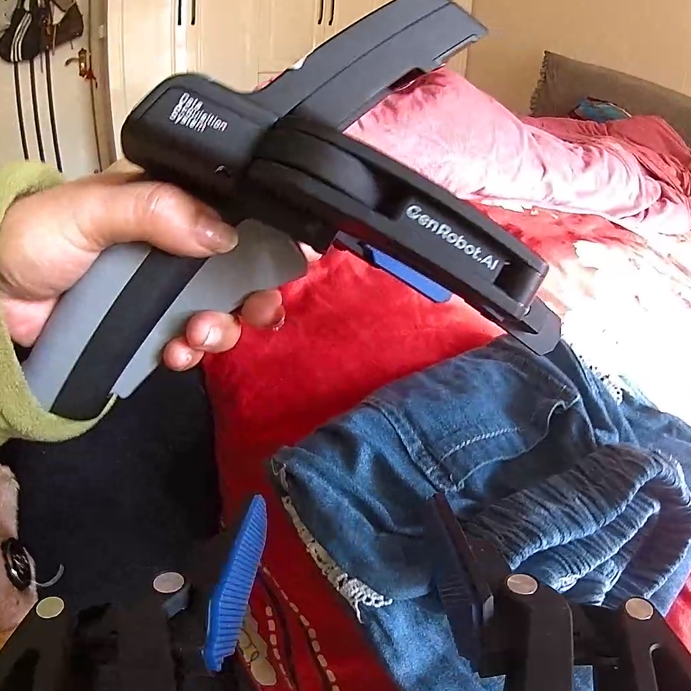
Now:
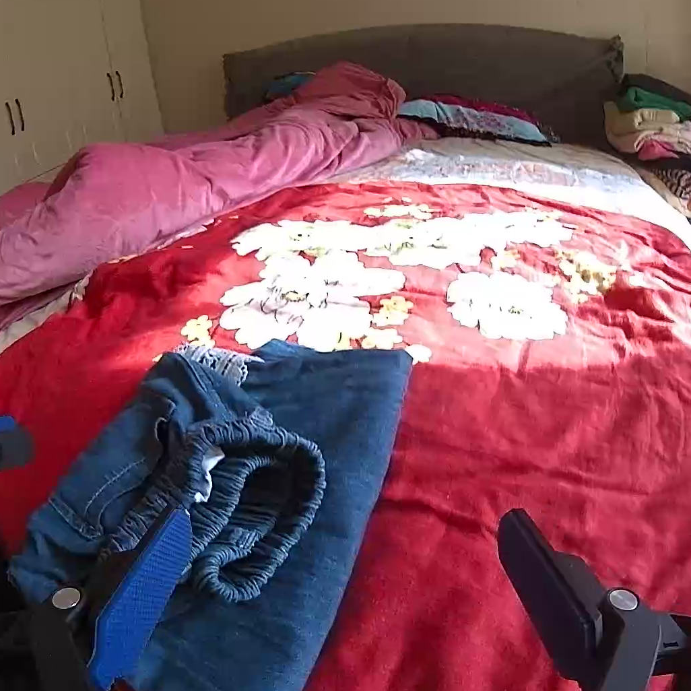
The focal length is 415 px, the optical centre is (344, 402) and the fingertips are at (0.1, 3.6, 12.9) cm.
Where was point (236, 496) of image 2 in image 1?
[634, 531]
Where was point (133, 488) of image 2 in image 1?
[507, 459]
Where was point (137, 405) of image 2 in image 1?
[505, 365]
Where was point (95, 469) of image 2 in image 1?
[463, 411]
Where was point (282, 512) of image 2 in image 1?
[632, 560]
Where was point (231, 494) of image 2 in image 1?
[632, 527]
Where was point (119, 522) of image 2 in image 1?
[509, 497]
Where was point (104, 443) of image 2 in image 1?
[470, 384]
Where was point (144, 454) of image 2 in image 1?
[517, 425]
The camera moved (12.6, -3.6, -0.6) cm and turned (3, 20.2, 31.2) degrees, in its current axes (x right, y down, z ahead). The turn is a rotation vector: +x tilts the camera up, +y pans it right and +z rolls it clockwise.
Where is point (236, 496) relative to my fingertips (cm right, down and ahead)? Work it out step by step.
Match in image 1: (634, 531)
Lens distortion: too large to triangulate
Estimated depth ≈ 17.3 cm
Right of the camera ≈ -4.7 cm
Down from the camera ≈ 4.1 cm
Offset = (right, down, depth) − fingertips = (-4.7, 4.1, 17.3) − (0.1, 3.6, 12.9) = (-4.8, 0.5, 4.4) cm
Is that point where the fingertips would close? no
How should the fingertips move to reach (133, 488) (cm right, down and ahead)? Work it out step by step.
Match in image 1: (507, 459)
Lens distortion: too large to triangulate
Estimated depth ≈ 19.2 cm
Right of the camera ≈ -10.9 cm
Down from the camera ≈ 4.5 cm
Offset = (right, down, depth) − fingertips = (-10.9, 4.5, 19.2) − (0.1, 3.6, 12.9) = (-11.0, 0.9, 6.3) cm
Is that point where the fingertips would close? no
